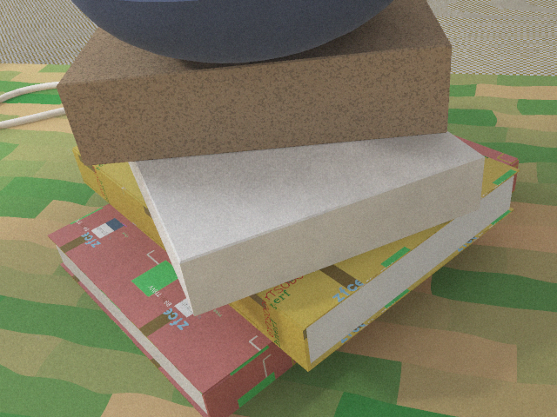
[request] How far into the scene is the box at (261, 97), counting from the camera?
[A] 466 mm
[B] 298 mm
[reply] B
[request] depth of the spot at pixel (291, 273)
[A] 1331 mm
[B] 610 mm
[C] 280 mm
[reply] C
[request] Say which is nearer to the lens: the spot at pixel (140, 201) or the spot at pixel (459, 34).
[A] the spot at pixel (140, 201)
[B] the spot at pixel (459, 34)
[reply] A
